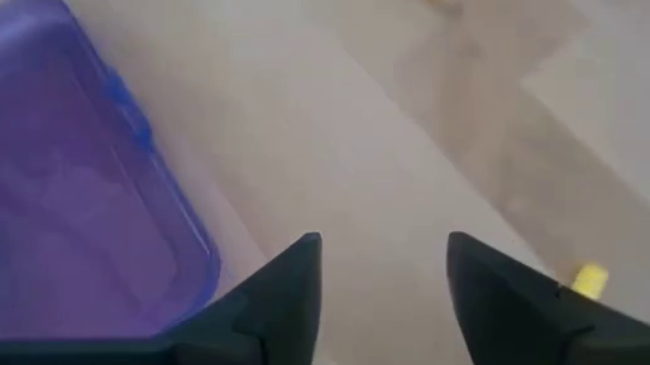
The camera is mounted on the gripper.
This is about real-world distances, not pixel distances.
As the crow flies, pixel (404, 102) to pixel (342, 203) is 5.6 cm.
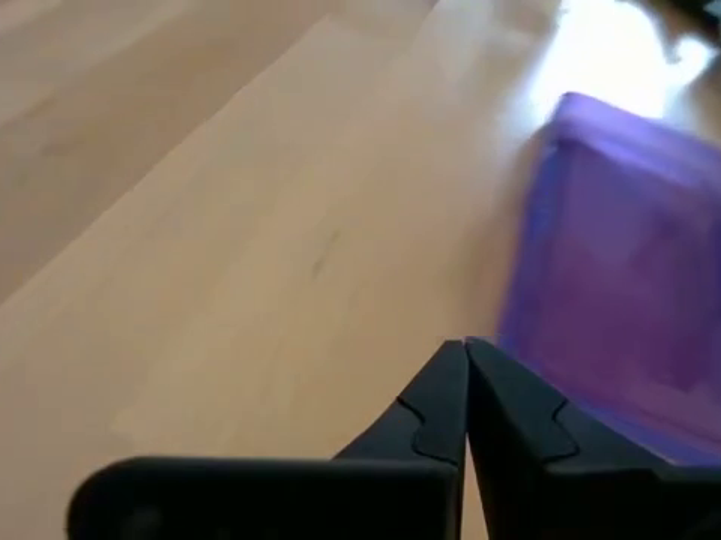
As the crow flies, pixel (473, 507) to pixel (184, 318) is 11.3 cm.
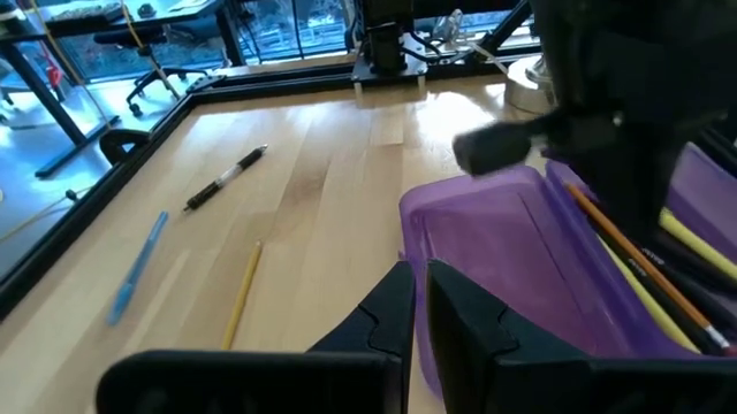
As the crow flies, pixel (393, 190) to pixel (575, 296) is 21.0 cm.
